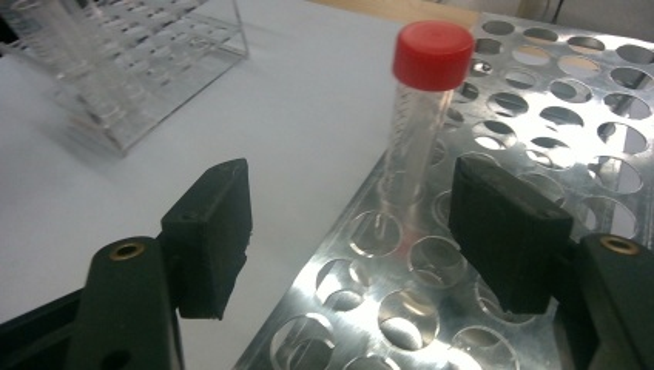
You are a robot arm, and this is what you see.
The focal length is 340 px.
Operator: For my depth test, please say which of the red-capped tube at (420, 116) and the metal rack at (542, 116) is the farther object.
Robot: Seen from the camera, of the red-capped tube at (420, 116) and the metal rack at (542, 116) the further one is the metal rack.
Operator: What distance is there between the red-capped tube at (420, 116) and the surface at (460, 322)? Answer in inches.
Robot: The red-capped tube at (420, 116) and the surface at (460, 322) are 2.6 in apart.
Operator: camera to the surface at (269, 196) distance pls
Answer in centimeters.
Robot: The range from the camera to the surface at (269, 196) is 22.8 cm.
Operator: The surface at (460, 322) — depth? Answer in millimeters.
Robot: The estimated depth of the surface at (460, 322) from the camera is 103 mm.
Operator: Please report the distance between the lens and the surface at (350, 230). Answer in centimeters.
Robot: Seen from the camera, the surface at (350, 230) lies at a depth of 12.6 cm.
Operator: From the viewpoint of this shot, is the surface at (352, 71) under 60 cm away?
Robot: yes
